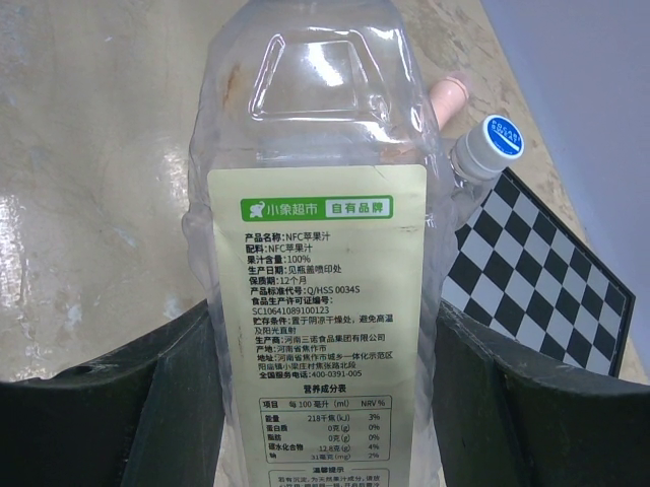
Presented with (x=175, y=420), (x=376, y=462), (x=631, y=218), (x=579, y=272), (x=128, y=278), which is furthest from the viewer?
(x=631, y=218)

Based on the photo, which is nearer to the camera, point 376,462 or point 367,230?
point 367,230

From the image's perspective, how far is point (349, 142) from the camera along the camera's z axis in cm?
9.4

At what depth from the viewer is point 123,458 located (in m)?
0.067

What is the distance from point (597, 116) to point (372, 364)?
62.5 cm

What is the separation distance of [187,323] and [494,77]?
62.9 centimetres

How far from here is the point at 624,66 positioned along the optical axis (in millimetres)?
525

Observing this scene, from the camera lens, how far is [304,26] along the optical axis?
9.7 centimetres

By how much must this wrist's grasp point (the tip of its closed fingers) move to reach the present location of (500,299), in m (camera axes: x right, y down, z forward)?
(0.187, 0.038, 0.293)

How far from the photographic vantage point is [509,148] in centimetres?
22.0

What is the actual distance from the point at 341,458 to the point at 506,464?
57 millimetres

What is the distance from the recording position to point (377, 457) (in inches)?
4.58

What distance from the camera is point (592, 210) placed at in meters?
0.588

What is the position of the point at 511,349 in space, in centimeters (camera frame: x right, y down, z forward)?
(4.0, 2.2, 8.9)

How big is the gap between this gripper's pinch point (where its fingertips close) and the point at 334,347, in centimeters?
4.7

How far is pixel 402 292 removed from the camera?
0.099 m

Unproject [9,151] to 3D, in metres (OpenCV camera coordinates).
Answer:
(-0.251, -0.076, 0.306)

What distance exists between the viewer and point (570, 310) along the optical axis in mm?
484

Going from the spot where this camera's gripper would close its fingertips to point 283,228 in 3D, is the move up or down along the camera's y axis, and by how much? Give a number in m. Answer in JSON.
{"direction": "up", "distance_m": 0.023}

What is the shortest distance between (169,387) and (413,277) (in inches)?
2.37

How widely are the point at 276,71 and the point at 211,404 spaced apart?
0.294ft

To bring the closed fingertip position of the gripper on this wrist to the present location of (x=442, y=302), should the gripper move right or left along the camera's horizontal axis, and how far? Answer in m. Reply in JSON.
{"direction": "right", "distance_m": 0.035}

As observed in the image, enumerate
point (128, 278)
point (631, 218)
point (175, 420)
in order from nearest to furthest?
point (175, 420), point (128, 278), point (631, 218)

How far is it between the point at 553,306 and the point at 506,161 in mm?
325

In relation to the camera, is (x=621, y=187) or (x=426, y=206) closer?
(x=426, y=206)

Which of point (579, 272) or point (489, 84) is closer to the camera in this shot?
point (579, 272)

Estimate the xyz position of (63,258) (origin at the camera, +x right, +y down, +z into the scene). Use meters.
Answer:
(-0.205, 0.006, 0.301)
